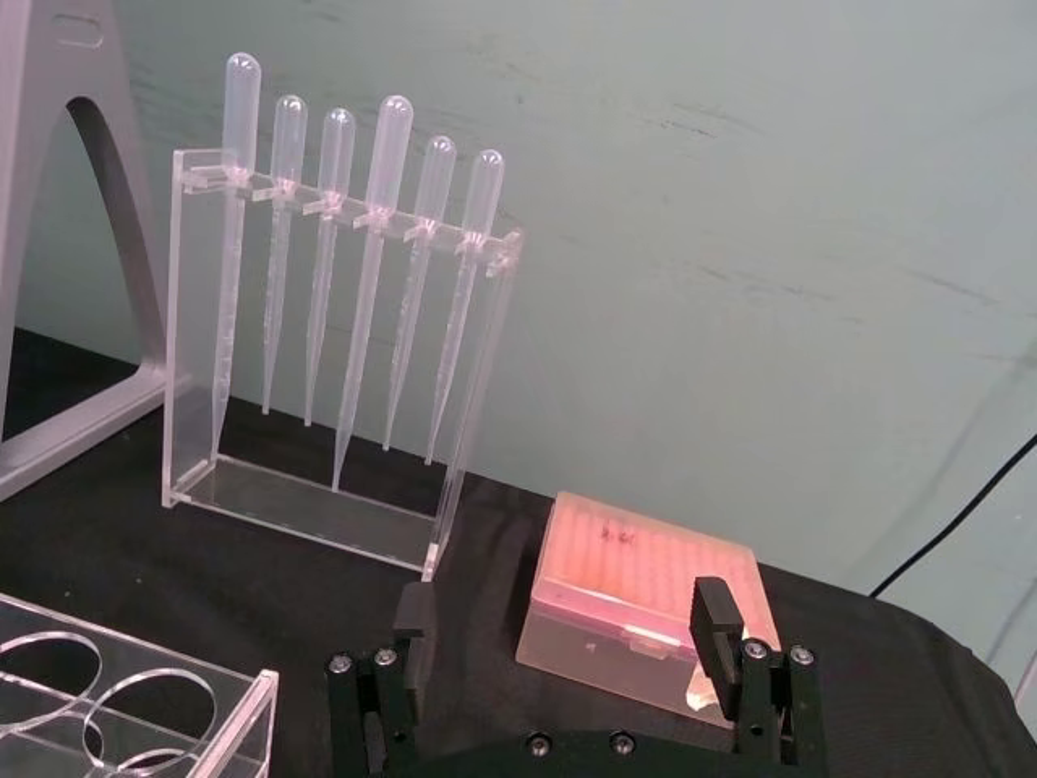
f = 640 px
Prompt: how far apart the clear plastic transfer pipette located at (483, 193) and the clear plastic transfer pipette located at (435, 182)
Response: 0.9 inches

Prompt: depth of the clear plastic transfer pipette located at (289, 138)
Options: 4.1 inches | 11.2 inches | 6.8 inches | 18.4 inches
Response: 11.2 inches

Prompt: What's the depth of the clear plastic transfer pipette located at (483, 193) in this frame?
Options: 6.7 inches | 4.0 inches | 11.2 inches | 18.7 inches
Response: 11.2 inches

